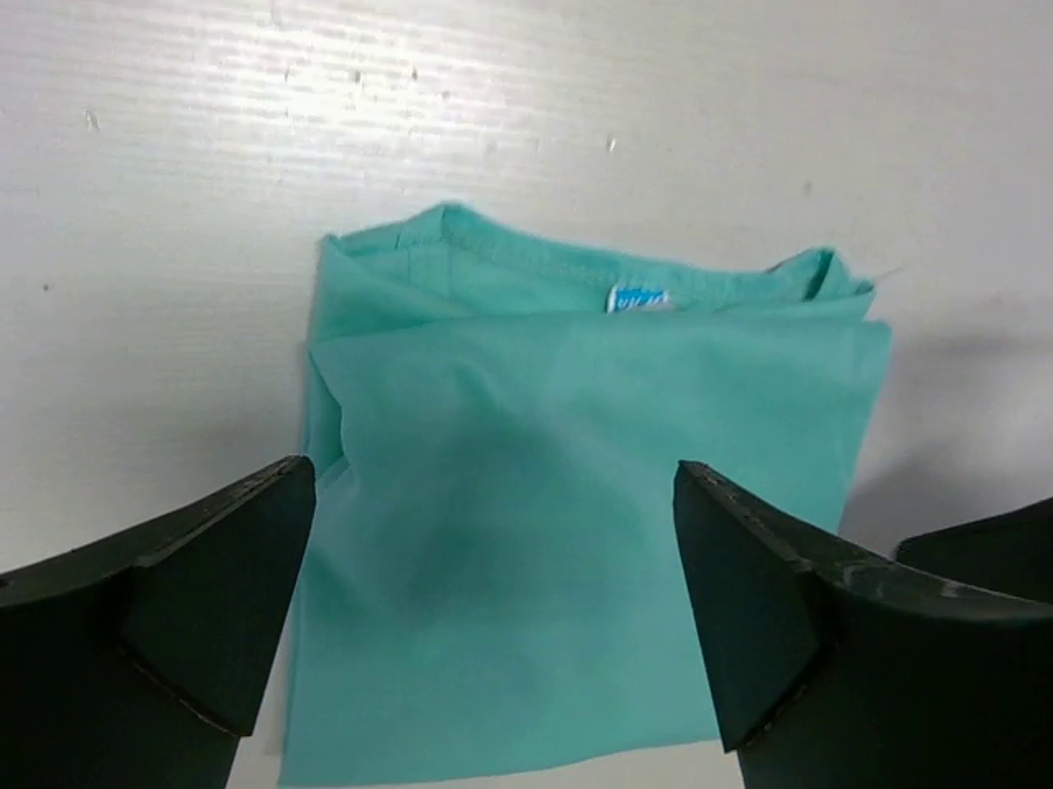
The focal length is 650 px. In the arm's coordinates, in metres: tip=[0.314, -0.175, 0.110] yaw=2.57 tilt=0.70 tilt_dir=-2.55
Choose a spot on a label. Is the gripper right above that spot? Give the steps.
Label: pixel (637, 299)
Going straight down, the gripper lands at: (426, 393)
Offset right in the picture ~ 0.086 m
Offset up in the picture ~ 0.028 m
Picture right, in the arm's axes = (cos(yaw), sin(yaw)) = (cos(2.57), sin(2.57)) = (-0.841, 0.541)
Picture up, in the arm's axes = (-sin(yaw), cos(yaw)) = (-0.541, -0.841)
Move = offset right * picture right + offset up * picture up = 0.086 * (-0.841, 0.541) + 0.028 * (-0.541, -0.841) = (-0.087, 0.023) m
Goal = tip + move = (0.314, -0.175) + (-0.087, 0.023) = (0.227, -0.152) m
Distance to move = sqrt((-0.087)**2 + 0.023**2) = 0.090 m
Lined up (within 0.02 m)? 0.090 >= 0.02, so no
